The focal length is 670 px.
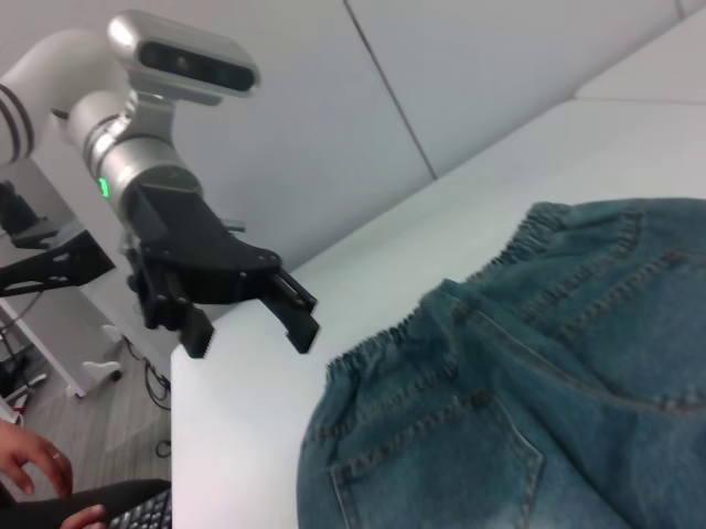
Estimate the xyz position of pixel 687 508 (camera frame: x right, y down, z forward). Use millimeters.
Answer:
(139, 103, 286)

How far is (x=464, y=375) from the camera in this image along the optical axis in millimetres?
447

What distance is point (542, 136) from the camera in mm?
786

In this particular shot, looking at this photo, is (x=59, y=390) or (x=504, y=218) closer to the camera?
(x=504, y=218)

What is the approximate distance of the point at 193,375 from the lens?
71.2 cm

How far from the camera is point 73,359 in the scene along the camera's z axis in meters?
3.366

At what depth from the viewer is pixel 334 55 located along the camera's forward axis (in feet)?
2.538

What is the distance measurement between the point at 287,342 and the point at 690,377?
396mm

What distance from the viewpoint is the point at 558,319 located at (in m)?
0.448

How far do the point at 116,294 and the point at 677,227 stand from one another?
1.466m

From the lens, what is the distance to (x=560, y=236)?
529 mm

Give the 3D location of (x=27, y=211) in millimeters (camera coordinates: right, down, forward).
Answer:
(-1053, -175, 2133)

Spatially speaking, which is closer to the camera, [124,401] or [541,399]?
[541,399]

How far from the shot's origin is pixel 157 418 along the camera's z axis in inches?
102.30

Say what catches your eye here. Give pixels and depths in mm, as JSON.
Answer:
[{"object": "waistband", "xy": [441, 332], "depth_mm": 488}]

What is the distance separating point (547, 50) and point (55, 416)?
3.140 m

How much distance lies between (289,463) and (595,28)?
0.683 m

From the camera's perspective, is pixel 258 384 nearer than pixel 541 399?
No
